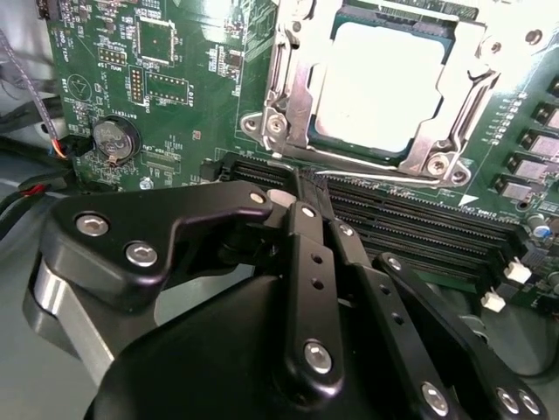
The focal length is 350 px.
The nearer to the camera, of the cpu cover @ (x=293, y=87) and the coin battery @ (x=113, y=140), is the cpu cover.
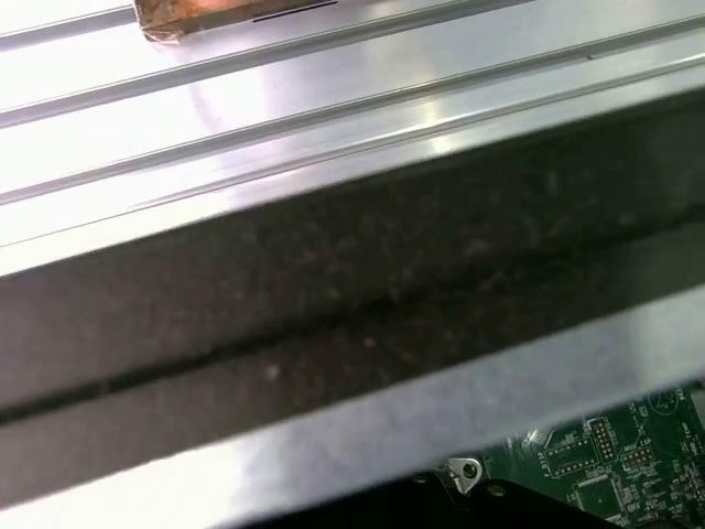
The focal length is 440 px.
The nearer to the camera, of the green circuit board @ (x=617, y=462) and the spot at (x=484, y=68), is the green circuit board @ (x=617, y=462).
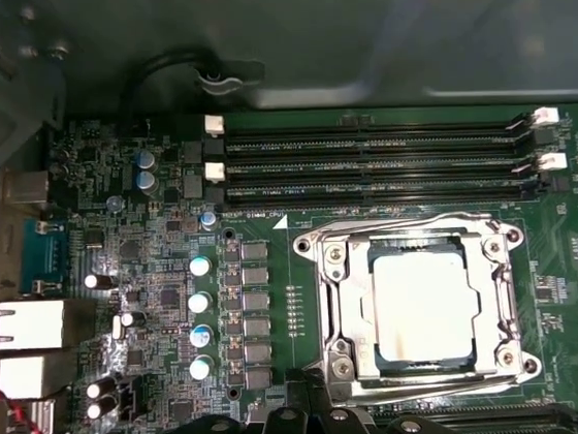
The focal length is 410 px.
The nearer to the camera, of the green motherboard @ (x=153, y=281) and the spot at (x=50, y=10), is the spot at (x=50, y=10).
